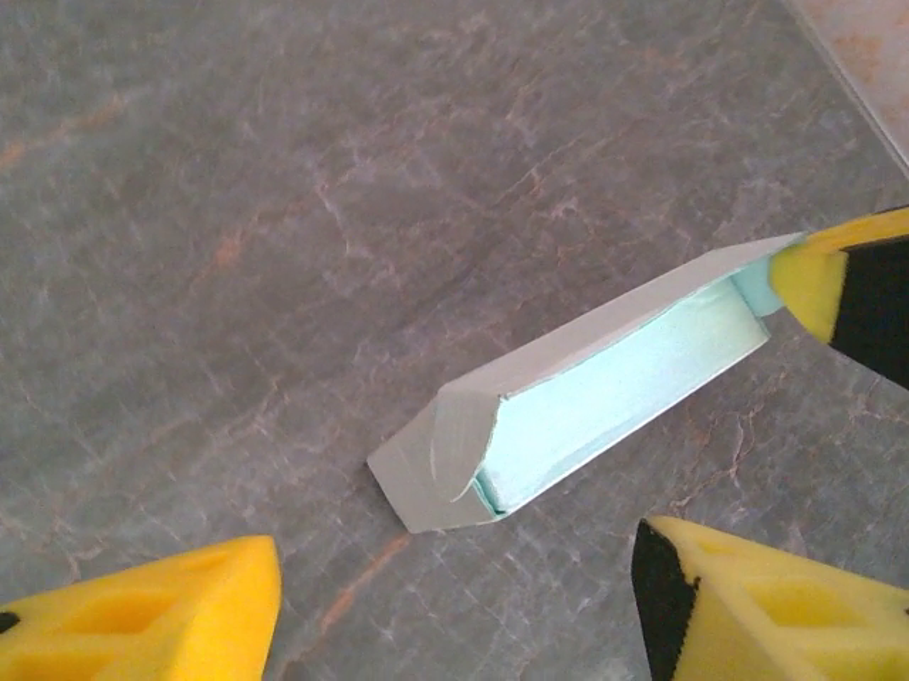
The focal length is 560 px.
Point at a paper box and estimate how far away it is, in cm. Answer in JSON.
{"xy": [526, 453], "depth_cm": 18.3}
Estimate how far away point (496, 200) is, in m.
0.35
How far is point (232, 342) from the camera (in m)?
0.27
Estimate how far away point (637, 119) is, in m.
0.41
